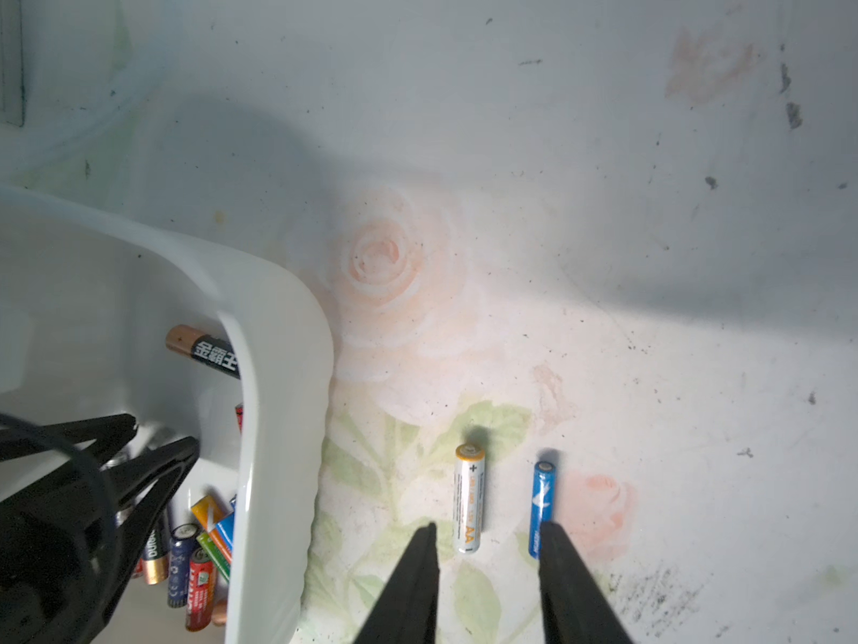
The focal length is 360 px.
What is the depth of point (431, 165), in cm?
16.3
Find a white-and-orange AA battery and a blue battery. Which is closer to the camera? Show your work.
White-and-orange AA battery: at (469, 479), depth ≈ 17.0 cm
Blue battery: at (183, 535), depth ≈ 21.6 cm
Depths: 17.0 < 21.6
Closer to the camera: white-and-orange AA battery
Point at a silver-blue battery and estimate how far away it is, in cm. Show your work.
Position in the image: (544, 481)
Edges: (538, 557), (545, 461)
Apparent size = √((545 - 538)² + (557 - 461)²) = 96 px
Real size ≈ 4.4 cm
Distance = focal length · real size / apparent size = 360 · 4.4 / 96 = 16.5 cm
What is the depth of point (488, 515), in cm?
18.6
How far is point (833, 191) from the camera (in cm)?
13.6
